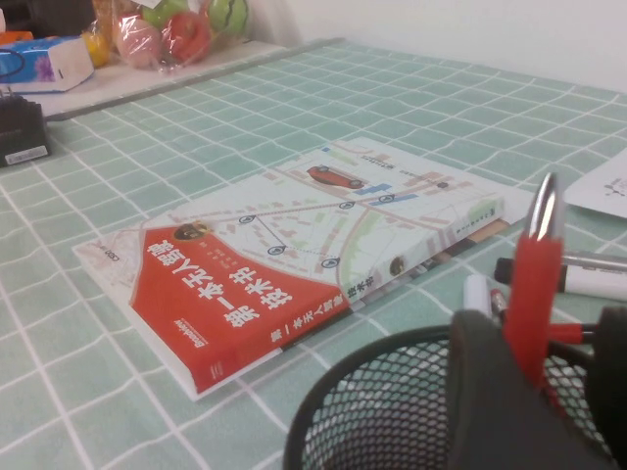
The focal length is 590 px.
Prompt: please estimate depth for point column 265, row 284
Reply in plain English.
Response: 34.5 cm, roughly.

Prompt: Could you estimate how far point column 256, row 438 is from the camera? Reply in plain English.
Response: Maybe 28.4 cm.

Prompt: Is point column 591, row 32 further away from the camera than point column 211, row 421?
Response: Yes.

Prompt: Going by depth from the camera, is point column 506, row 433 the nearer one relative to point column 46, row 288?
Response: Yes.

